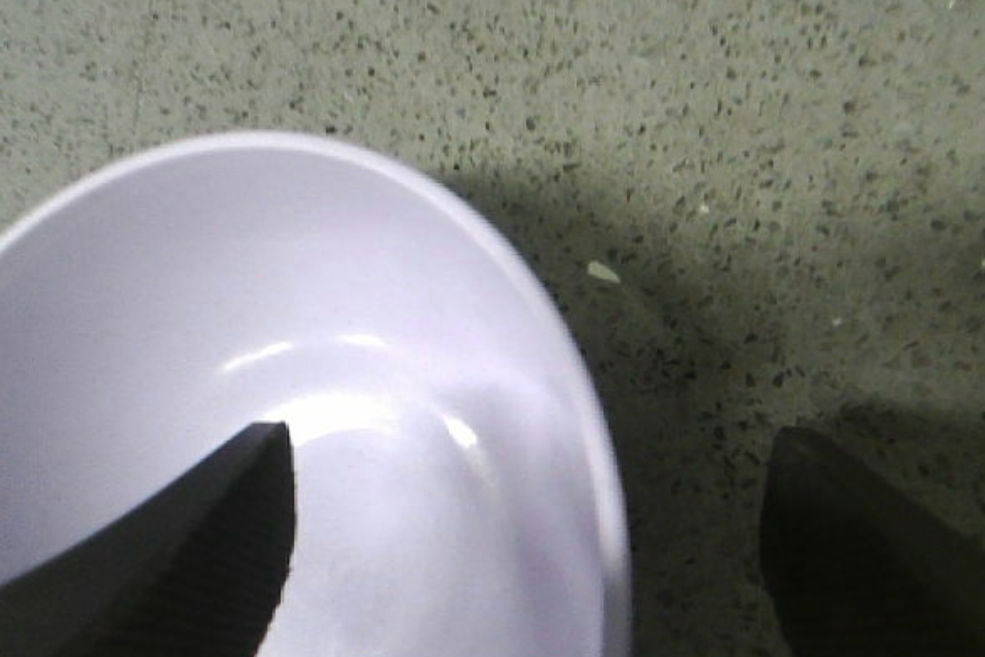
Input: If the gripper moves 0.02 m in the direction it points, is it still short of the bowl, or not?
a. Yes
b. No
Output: a
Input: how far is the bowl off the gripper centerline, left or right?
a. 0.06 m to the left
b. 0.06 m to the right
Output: a
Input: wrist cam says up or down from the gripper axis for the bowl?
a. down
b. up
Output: b
